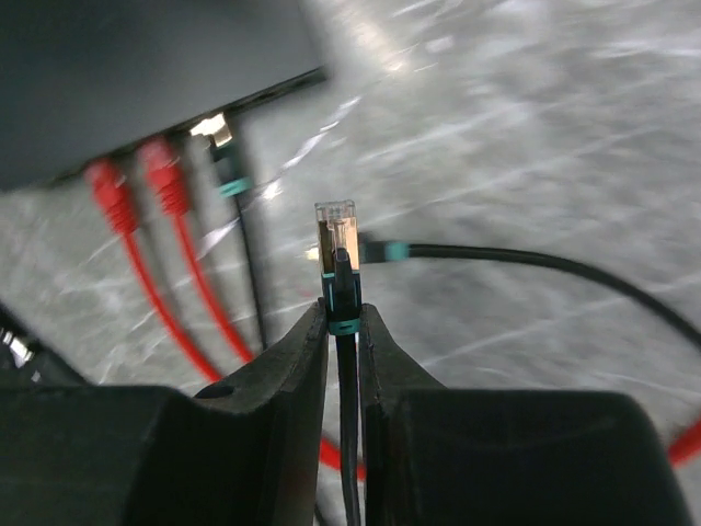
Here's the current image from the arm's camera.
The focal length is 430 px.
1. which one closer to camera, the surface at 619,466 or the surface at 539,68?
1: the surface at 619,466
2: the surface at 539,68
1
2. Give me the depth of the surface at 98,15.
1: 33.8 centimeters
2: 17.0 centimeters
2
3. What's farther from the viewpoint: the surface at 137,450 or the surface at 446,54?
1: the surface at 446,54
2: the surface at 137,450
1
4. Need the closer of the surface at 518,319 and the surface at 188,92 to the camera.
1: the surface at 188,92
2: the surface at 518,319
1
